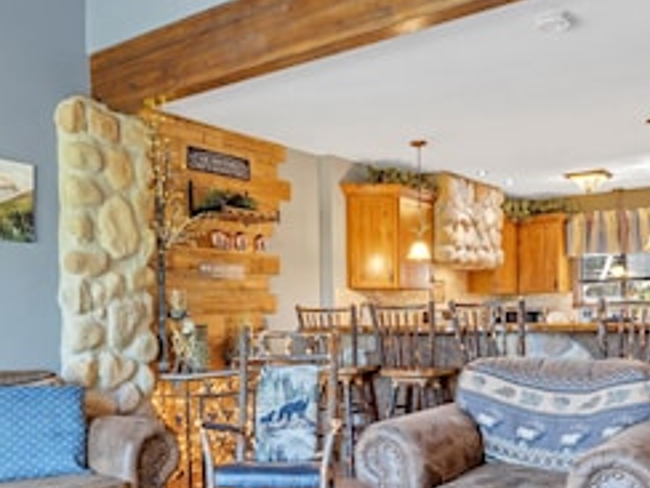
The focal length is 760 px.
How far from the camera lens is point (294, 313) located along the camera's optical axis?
597cm

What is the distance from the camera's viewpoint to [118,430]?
3.27 m

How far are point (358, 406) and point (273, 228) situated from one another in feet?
5.58

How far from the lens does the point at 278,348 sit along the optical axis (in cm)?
508

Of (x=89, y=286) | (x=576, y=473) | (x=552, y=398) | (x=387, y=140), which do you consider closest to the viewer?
(x=576, y=473)

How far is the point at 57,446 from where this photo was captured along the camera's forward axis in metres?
3.20

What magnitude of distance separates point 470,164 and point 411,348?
8.86 ft

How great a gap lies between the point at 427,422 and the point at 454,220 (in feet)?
14.2

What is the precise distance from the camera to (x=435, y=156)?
6.57 meters

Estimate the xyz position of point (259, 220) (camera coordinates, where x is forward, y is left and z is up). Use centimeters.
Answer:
(566, 50, 16)

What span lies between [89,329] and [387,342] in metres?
1.81

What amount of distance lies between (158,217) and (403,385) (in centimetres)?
183

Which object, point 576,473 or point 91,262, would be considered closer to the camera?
point 576,473

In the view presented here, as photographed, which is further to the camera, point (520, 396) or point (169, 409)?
point (169, 409)

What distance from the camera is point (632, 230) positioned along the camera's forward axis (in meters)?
8.14

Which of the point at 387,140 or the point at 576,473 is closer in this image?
the point at 576,473

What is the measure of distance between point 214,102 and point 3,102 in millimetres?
1324

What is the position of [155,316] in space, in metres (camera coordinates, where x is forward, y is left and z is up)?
(4.45, 1.02, -0.44)

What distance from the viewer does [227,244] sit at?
5389 mm

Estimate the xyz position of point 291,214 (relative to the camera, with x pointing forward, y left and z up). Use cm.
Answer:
(610, 28, 21)

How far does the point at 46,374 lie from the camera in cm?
378

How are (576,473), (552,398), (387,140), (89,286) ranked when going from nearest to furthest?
(576,473)
(552,398)
(89,286)
(387,140)

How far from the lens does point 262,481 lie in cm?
306
